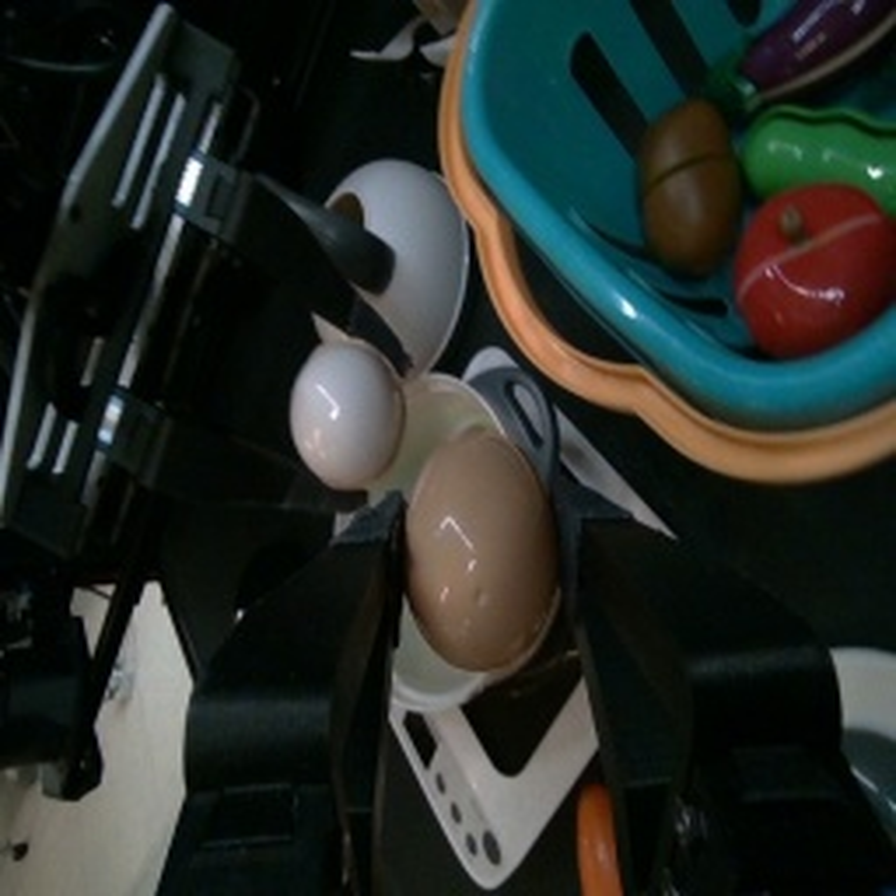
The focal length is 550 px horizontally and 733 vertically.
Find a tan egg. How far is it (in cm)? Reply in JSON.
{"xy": [481, 519], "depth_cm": 11.5}
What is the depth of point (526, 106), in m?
0.193
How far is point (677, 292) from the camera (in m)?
0.228
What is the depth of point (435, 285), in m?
0.317
